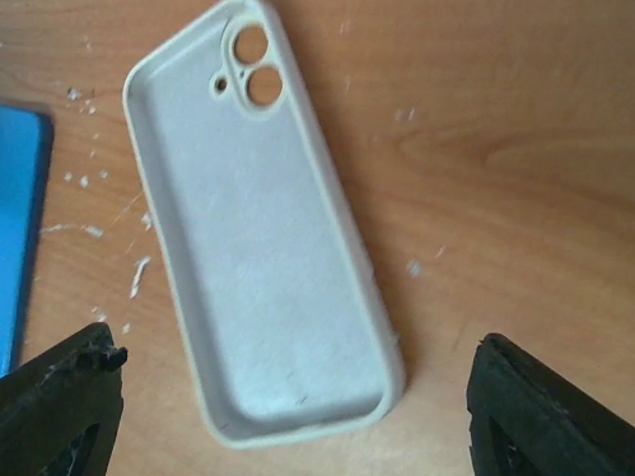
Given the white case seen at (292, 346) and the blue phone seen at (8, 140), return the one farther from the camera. blue phone
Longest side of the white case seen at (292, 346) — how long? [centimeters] 15.5
